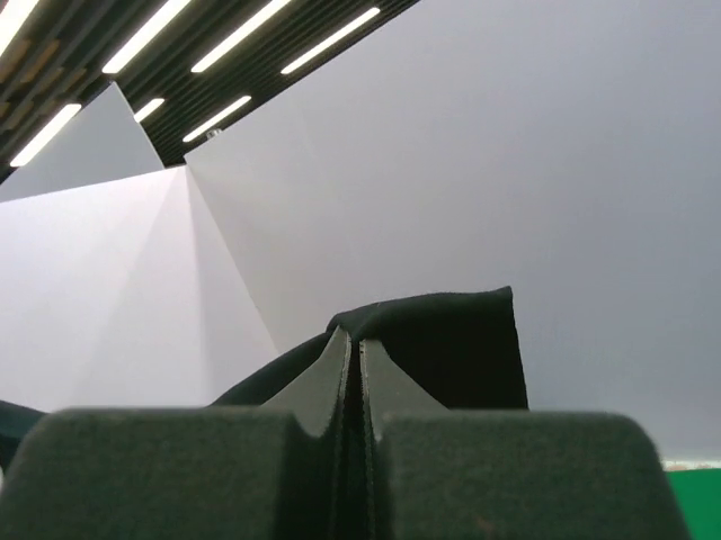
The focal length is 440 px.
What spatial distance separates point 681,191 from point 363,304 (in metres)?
0.68

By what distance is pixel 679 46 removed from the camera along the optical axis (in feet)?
2.15

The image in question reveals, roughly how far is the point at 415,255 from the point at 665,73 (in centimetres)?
54.4

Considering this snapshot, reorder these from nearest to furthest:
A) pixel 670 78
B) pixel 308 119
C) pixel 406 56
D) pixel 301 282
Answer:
pixel 670 78
pixel 406 56
pixel 308 119
pixel 301 282

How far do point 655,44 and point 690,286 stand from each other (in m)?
0.40

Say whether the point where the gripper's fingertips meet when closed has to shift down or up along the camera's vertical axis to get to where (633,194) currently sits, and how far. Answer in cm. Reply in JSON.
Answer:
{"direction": "up", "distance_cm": 15.8}

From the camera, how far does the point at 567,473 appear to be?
31mm

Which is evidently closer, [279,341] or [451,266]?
[451,266]

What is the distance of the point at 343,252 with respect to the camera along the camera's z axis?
1084mm

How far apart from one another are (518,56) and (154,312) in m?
0.92

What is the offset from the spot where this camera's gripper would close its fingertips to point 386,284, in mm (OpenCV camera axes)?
(63, 2, 908)

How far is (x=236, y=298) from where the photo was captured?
122.1 cm

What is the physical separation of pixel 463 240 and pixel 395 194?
0.582ft

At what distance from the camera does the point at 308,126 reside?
1.01m

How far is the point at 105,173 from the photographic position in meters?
1.04

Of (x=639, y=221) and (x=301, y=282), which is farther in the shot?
(x=301, y=282)

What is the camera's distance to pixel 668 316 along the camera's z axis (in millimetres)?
792

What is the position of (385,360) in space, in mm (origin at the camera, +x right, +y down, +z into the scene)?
(6, 21, 107)

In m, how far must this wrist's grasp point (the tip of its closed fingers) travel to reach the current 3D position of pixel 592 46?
0.78

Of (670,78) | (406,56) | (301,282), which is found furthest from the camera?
(301,282)

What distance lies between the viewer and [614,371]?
873mm

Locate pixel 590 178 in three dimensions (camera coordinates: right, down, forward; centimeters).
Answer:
(40.5, -17.1, 77.4)

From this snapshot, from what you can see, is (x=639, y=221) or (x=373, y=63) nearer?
(x=639, y=221)

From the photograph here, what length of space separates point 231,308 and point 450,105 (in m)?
0.76

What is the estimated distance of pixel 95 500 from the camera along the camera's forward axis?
0.100 ft

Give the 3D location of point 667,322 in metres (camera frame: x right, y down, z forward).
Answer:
(0.556, 0.086, 0.795)

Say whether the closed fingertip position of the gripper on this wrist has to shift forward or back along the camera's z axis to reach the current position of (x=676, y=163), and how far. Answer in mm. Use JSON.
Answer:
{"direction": "forward", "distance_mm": 556}
